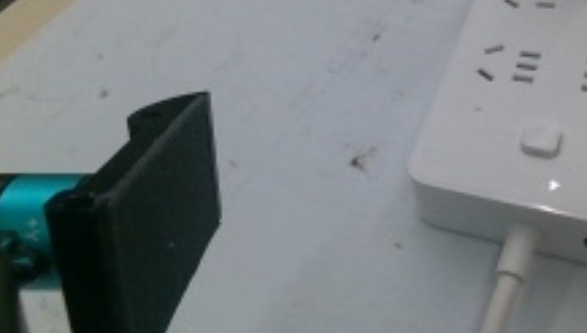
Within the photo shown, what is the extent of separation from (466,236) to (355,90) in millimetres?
92

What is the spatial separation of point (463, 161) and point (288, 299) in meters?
0.08

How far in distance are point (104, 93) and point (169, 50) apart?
41 millimetres

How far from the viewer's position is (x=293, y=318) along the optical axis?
0.22 m

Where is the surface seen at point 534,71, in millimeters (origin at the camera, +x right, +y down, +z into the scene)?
(91, -36, 211)

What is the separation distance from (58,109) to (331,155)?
16.4 cm

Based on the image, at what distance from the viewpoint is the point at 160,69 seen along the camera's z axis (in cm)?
32.7

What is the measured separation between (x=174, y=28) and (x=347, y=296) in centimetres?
20.0

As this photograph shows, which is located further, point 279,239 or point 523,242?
point 279,239

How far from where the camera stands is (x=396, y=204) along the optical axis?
9.17 inches

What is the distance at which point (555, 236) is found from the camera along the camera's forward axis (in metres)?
0.19

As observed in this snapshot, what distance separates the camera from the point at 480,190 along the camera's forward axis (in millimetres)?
190

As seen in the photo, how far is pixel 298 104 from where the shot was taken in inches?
11.03

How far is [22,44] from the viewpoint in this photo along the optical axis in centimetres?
38.2

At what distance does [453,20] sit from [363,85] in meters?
0.06

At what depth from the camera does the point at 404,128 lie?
0.25 m

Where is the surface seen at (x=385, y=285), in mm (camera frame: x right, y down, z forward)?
(34, 43, 215)

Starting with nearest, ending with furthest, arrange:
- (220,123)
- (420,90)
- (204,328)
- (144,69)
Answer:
1. (204,328)
2. (420,90)
3. (220,123)
4. (144,69)

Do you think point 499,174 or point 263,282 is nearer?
point 499,174

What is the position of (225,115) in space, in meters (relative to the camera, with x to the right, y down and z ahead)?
(-0.032, -0.025, 0.291)

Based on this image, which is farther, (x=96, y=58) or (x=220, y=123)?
(x=96, y=58)

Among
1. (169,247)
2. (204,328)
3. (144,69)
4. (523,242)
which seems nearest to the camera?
(169,247)

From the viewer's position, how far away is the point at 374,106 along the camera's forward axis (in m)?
0.27
